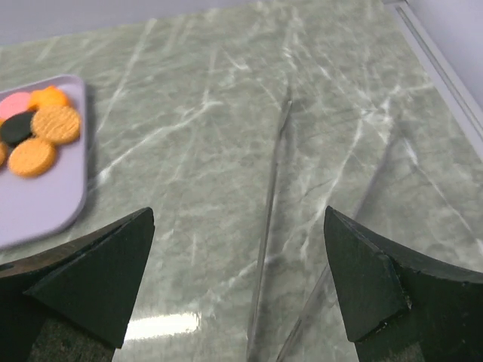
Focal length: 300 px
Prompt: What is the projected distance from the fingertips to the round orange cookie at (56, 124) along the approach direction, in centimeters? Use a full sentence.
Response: For the fingertips to be even with the round orange cookie at (56, 124), the arm must advance 17.1 cm.

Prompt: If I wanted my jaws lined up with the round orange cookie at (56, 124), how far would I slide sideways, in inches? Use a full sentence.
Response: Relative to the jaws, the side-to-side position of the round orange cookie at (56, 124) is 8.1 in left.

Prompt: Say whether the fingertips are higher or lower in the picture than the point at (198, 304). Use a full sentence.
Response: In the picture, the fingertips appear higher than the point at (198, 304).

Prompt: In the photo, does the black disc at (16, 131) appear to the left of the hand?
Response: yes

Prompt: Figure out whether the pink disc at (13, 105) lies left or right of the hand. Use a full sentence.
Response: To bring the tool in line with the pink disc at (13, 105), nudge it left.

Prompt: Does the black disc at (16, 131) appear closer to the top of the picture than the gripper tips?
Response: Yes.

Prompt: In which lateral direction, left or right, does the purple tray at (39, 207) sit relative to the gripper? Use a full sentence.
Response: In this image, the purple tray at (39, 207) sits on the gripper's left.

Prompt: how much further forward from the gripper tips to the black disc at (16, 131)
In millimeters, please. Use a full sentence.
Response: The fingertips would draw level with the black disc at (16, 131) after a forward move of 171 mm.

